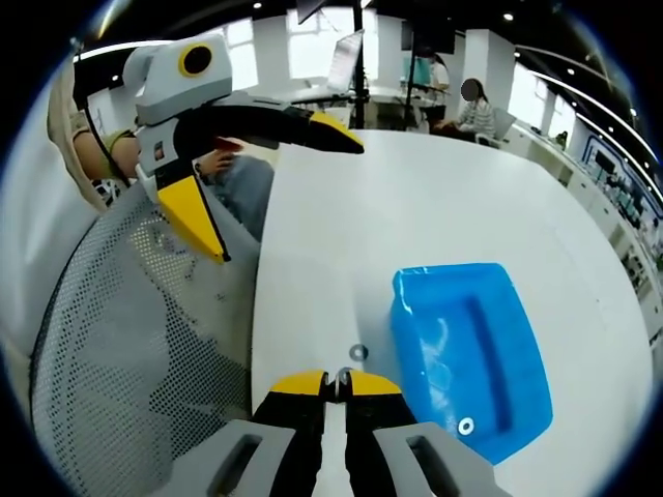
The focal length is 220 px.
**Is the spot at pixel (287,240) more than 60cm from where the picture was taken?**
no

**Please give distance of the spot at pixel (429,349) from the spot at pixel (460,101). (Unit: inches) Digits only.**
171.6

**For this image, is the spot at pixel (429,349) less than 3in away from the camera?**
no

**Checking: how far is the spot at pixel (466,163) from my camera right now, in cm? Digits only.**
45.4

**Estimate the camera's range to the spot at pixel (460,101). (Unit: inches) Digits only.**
100.0

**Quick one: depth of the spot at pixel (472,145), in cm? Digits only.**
58.5

